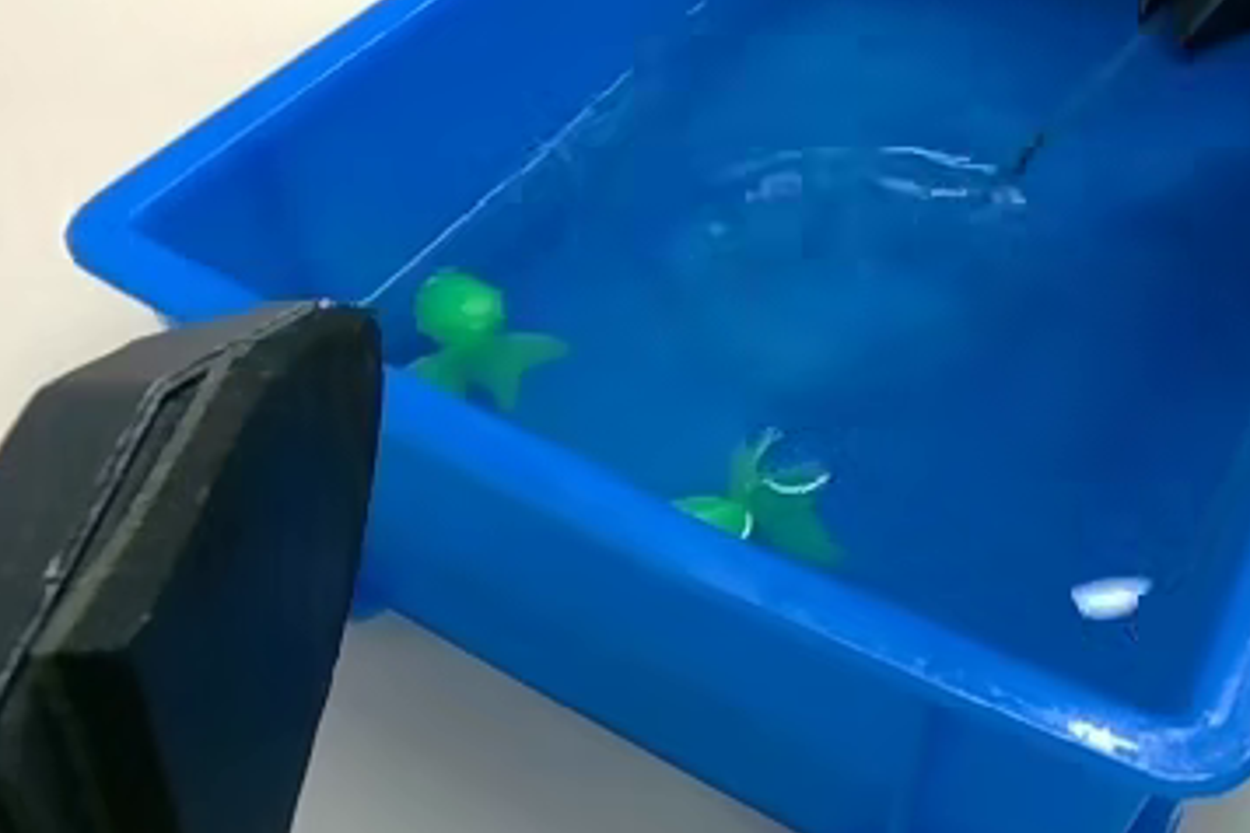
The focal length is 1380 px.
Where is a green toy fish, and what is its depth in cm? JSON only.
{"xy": [460, 313], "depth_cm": 26.8}
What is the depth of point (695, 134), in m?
0.33
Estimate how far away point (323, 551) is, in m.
0.09
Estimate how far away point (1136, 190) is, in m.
0.31
